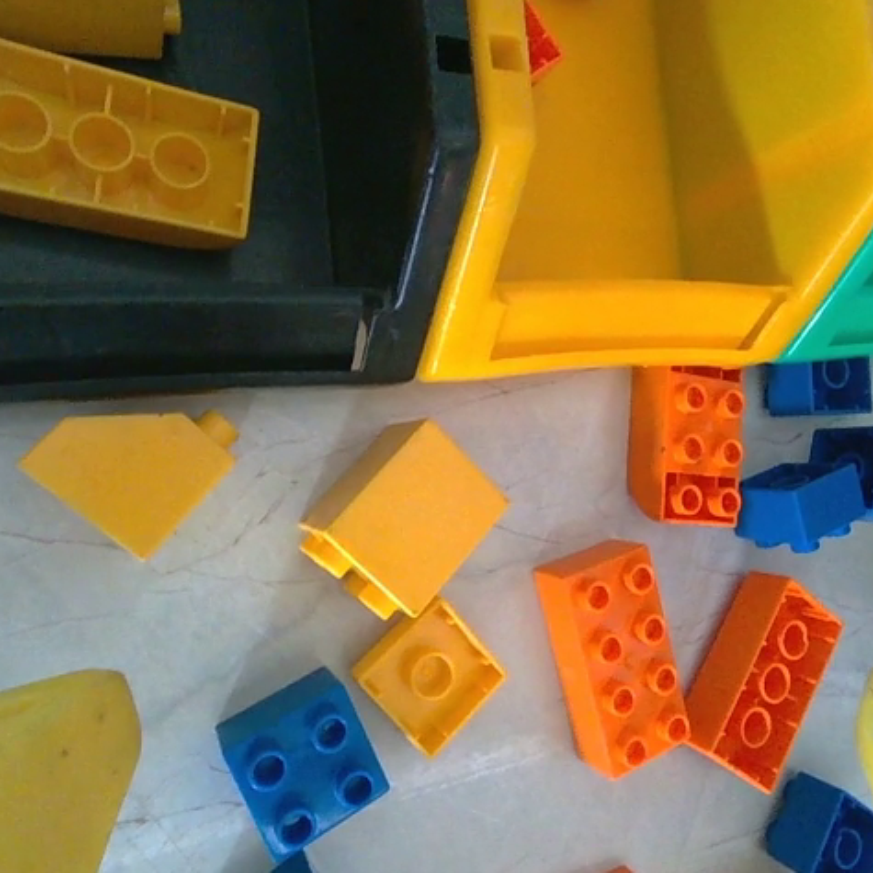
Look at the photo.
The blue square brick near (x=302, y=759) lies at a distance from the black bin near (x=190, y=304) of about 0.109 m.
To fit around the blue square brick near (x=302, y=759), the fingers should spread 0.031 m.
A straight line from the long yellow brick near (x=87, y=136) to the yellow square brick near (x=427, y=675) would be 0.155 m long.
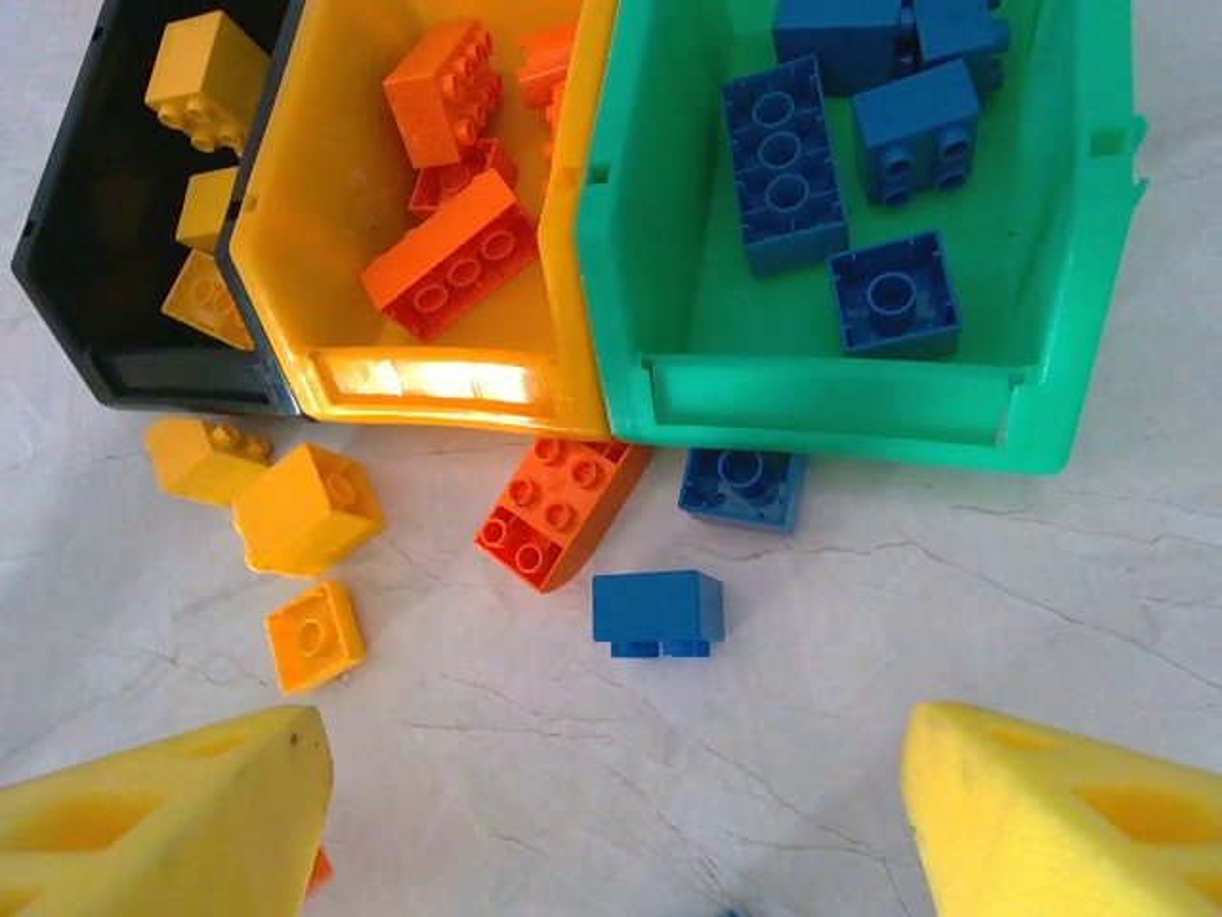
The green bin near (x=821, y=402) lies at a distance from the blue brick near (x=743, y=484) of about 0.034 m.
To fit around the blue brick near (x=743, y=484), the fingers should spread 0.021 m.
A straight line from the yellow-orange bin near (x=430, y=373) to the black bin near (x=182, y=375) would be 0.126 m long.
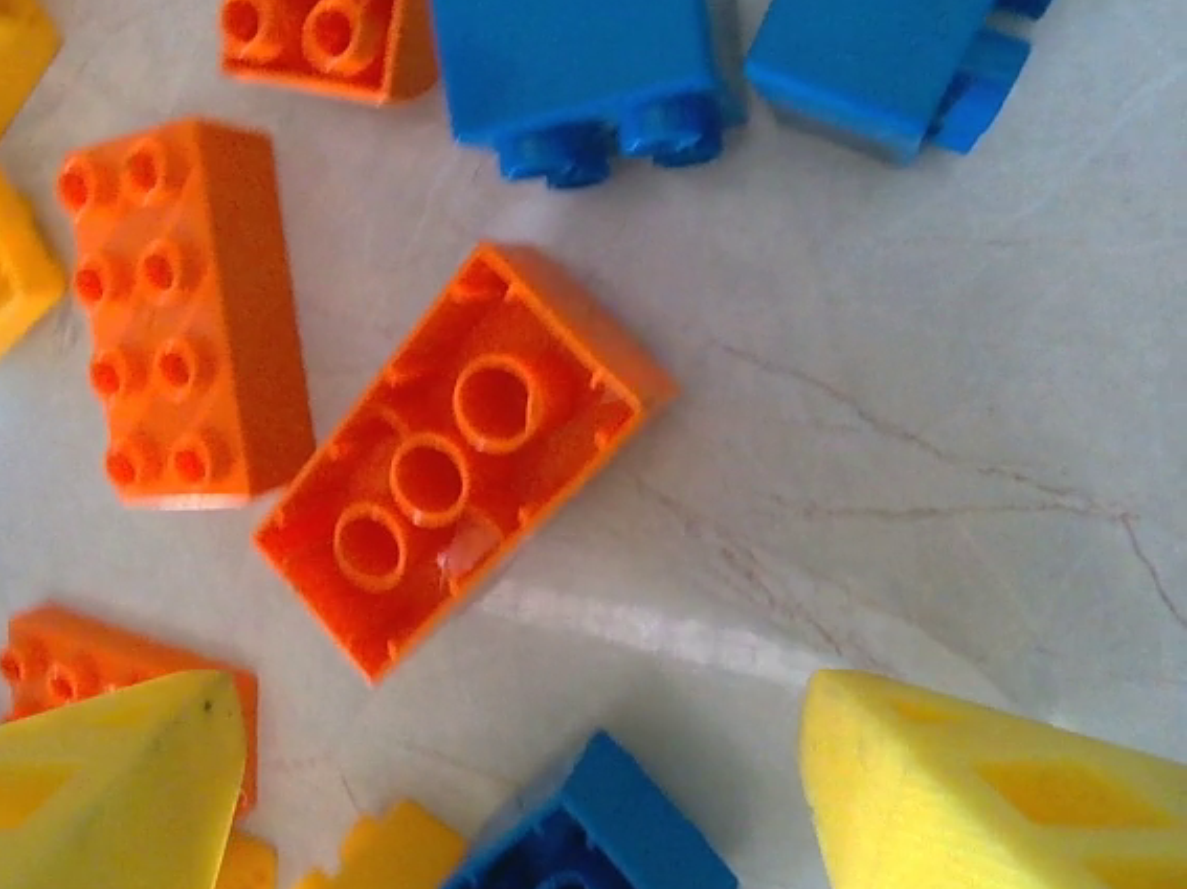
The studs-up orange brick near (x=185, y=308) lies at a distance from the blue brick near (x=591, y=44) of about 0.081 m.
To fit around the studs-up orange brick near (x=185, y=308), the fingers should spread 0.036 m.
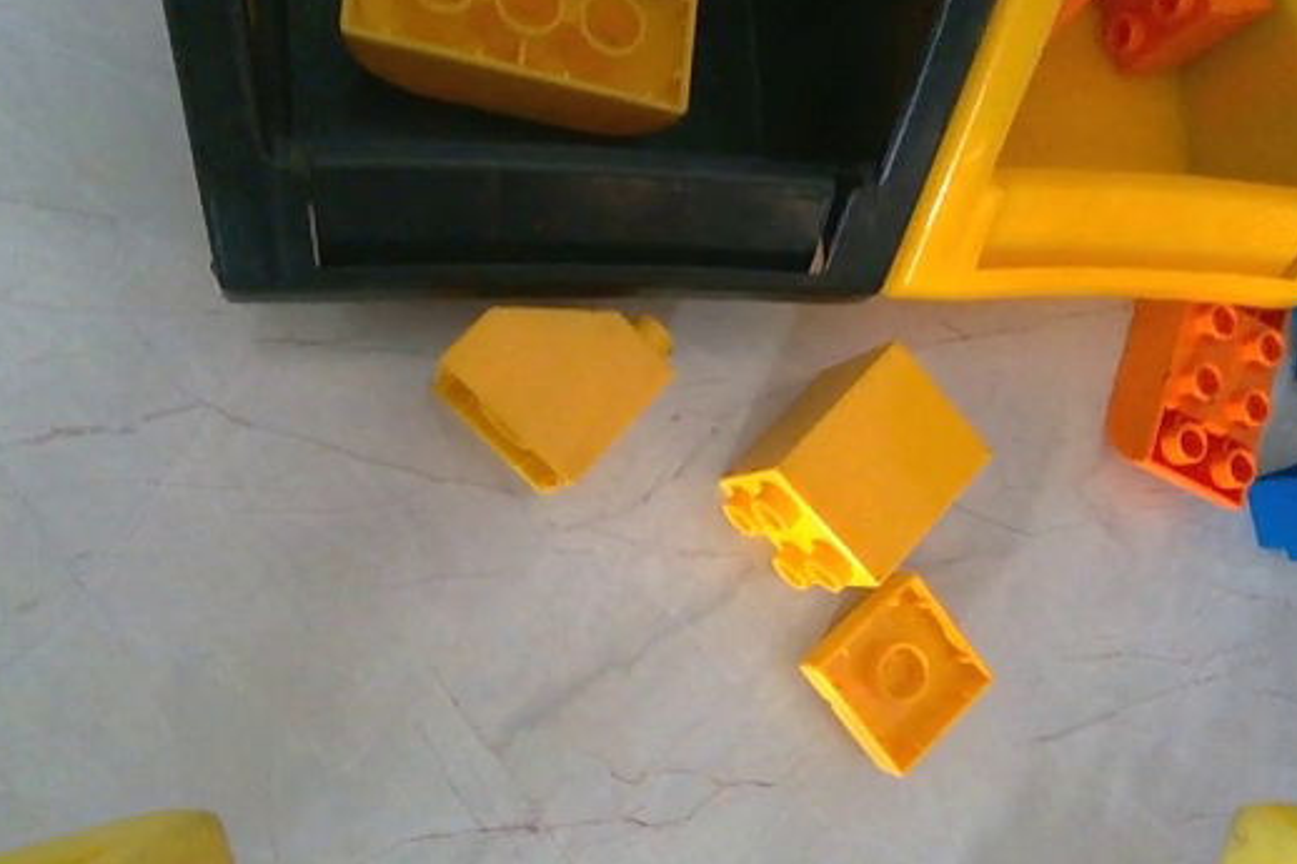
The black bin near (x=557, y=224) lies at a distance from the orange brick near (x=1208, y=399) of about 0.159 m.
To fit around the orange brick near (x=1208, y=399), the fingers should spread 0.037 m.
